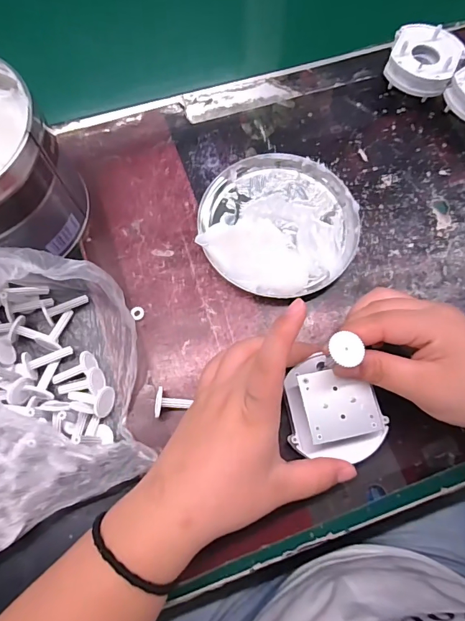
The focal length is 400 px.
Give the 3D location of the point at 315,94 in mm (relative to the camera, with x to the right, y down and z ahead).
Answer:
(81, -209, 374)

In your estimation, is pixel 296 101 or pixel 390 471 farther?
pixel 296 101

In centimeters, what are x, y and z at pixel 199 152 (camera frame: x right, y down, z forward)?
(-2.9, -14.4, 35.4)

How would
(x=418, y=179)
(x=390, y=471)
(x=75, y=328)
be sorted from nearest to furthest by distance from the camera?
(x=390, y=471), (x=75, y=328), (x=418, y=179)

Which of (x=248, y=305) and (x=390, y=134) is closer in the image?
(x=248, y=305)

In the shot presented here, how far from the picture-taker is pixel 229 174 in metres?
0.339

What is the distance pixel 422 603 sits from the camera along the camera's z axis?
1.069 ft

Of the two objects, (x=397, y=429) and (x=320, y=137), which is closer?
(x=397, y=429)

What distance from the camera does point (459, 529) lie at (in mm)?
446

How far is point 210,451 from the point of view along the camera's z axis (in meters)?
0.220

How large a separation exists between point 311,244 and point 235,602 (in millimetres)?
361

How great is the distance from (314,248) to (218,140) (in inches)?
5.39

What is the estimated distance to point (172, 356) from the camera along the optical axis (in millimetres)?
300

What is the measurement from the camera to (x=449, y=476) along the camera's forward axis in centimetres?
27.3

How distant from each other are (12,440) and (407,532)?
0.410 metres

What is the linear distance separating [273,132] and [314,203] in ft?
0.271

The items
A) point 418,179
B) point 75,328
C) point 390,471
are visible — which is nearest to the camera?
point 390,471

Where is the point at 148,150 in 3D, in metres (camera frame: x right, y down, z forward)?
(-0.075, -0.145, 0.353)

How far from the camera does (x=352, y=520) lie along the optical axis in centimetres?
26.8

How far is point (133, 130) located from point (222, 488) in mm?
311

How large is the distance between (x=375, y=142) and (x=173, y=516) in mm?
340

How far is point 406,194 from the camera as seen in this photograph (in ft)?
1.118

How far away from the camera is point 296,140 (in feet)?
1.169
